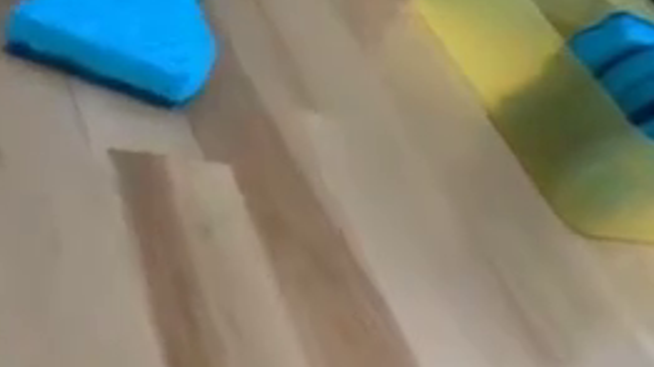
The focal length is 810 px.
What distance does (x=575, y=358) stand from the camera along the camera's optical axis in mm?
329

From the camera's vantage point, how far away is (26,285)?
0.825 feet

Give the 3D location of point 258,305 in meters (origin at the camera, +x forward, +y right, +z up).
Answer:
(0.281, -0.022, -0.041)

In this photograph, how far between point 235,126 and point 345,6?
6.93 inches

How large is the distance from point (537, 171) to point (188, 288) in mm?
229

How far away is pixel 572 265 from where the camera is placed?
1.271 ft

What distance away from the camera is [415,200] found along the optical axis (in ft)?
1.222

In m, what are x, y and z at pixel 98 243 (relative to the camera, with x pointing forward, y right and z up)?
(0.275, -0.069, -0.020)

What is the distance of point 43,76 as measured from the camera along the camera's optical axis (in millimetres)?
332

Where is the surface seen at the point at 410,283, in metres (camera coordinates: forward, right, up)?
(0.324, 0.034, -0.040)

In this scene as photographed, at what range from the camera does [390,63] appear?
0.474 meters

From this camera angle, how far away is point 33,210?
10.87 inches

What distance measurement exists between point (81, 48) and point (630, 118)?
0.245 meters

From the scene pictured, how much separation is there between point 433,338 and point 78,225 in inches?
4.96

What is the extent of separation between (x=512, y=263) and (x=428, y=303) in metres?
0.067

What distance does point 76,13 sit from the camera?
34.1cm

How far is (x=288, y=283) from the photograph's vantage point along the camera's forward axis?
296mm

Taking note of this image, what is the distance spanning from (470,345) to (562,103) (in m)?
0.168
